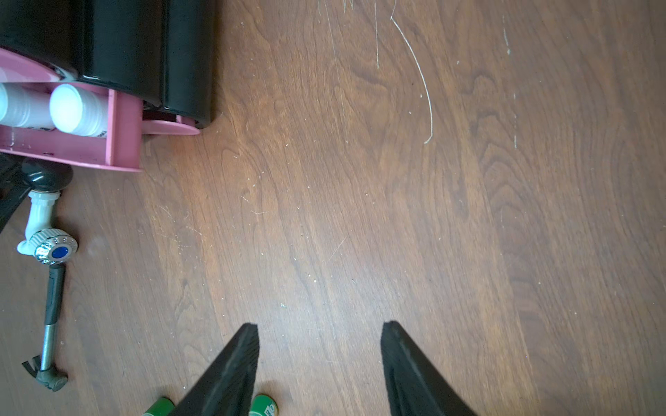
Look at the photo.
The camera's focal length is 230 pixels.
The green-lidded can at pixel x=163, y=402 lies to the gripper's left.
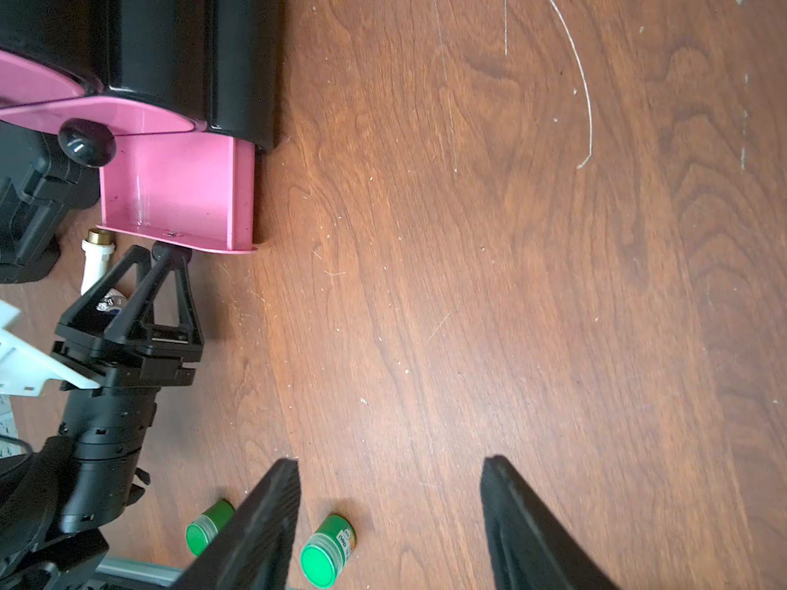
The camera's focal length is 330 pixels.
The green paint can at pixel x=328, y=549 lies to the gripper's left.
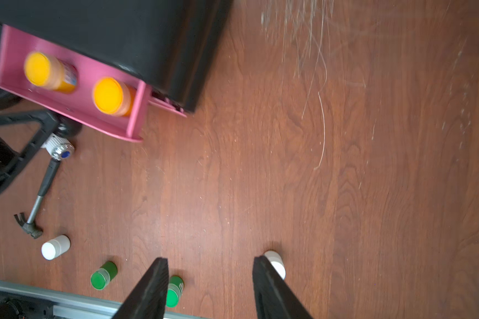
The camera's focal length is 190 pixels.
The white can at pixel x=55, y=246 lies to the gripper's left.
